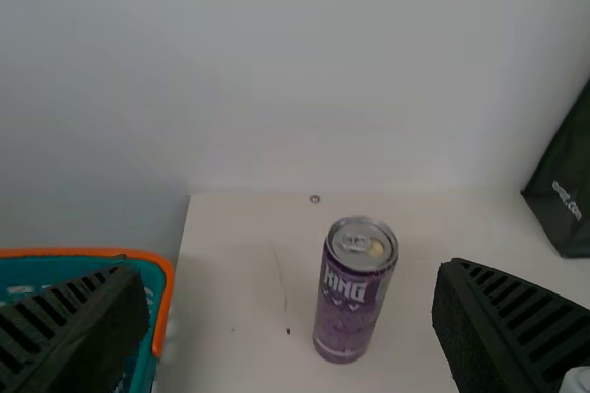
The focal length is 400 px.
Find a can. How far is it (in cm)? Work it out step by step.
Pixel: (359, 249)
Edge pixels: (320, 280), (382, 300)
Apparent size = sqrt((382 - 320)^2 + (300 - 280)^2) = 65 px
Actual size: about 5.1 cm
Distance from the camera = focal length * actual size / apparent size = 400 * 5.1 / 65 = 31.4 cm
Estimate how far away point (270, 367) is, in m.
0.38
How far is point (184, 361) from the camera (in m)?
0.38
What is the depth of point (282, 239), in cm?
49.3
